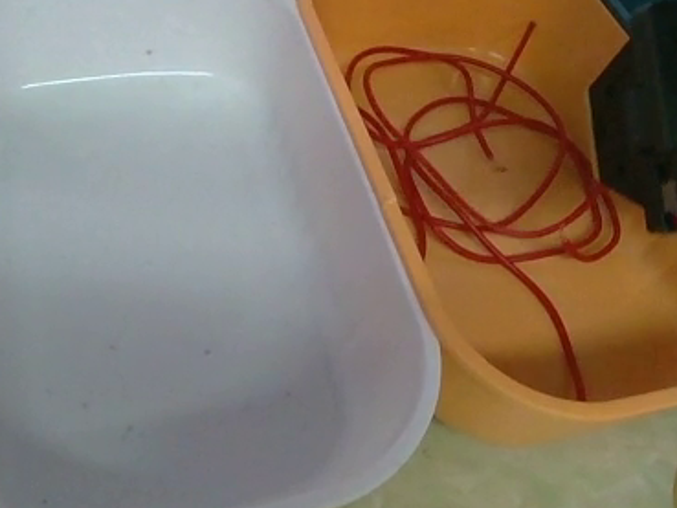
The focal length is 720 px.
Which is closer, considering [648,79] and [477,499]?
[648,79]

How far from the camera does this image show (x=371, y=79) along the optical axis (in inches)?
14.89

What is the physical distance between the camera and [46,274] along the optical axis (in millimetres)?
287

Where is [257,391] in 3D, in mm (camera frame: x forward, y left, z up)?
(280, 31, -52)

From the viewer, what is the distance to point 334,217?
0.293 meters

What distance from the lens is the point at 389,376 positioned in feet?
0.837

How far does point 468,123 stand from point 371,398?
0.172m

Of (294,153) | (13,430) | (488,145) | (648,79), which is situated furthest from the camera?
(488,145)

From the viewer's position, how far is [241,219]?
320 mm

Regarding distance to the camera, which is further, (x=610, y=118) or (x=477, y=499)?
(x=477, y=499)

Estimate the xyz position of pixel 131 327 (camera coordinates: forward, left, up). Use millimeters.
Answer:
(283, 81, -28)

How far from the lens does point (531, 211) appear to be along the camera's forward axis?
353 millimetres

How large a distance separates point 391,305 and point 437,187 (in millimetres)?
94

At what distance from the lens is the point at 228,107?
1.156ft

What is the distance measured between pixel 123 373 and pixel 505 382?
0.140 meters

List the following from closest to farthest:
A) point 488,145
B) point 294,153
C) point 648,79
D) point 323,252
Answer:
point 648,79 → point 323,252 → point 294,153 → point 488,145

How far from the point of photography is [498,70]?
1.285 ft

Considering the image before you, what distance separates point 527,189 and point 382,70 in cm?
10.0

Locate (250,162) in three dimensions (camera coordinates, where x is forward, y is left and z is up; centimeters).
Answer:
(33.7, 4.2, 4.4)

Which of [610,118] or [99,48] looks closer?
[610,118]

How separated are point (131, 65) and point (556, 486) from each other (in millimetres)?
266

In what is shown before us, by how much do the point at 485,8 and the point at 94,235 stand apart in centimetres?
24.0

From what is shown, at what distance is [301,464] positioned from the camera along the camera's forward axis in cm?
26.8
